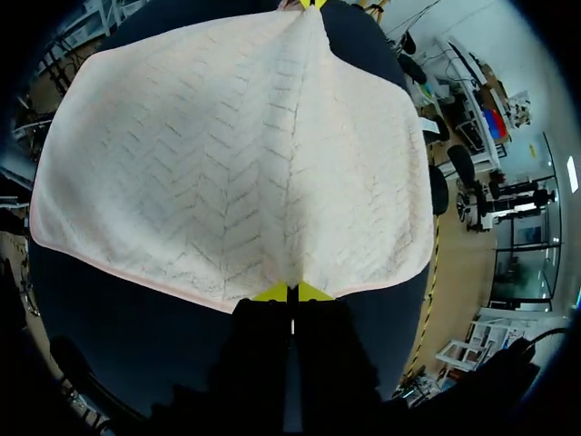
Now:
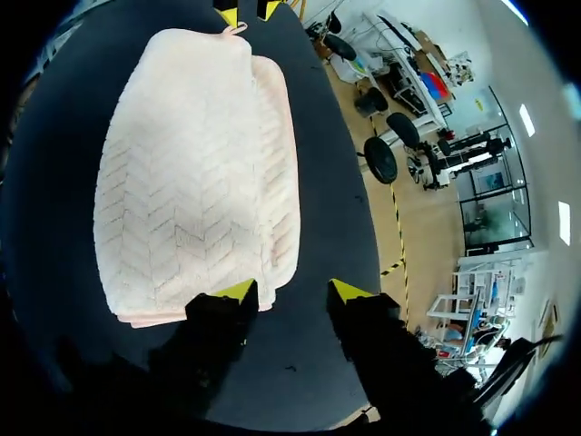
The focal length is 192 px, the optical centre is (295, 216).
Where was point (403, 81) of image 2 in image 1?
[466, 114]
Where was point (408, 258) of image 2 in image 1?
[435, 295]
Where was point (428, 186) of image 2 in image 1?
[472, 227]
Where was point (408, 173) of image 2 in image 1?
[455, 210]
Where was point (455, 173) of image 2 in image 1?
[499, 219]
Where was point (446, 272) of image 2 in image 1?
[465, 318]
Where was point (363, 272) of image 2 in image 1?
[414, 287]
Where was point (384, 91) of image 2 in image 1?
[447, 121]
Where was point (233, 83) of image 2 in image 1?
[337, 78]
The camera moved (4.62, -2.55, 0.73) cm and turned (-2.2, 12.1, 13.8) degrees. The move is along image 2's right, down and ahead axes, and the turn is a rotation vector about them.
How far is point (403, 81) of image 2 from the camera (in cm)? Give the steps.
Match in image 1: (466, 114)
Lens distortion: too large to triangulate
Estimated depth ≈ 177.3 cm
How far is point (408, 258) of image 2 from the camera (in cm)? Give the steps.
Match in image 1: (435, 295)
Lens distortion: too large to triangulate
Estimated depth ≈ 164.4 cm
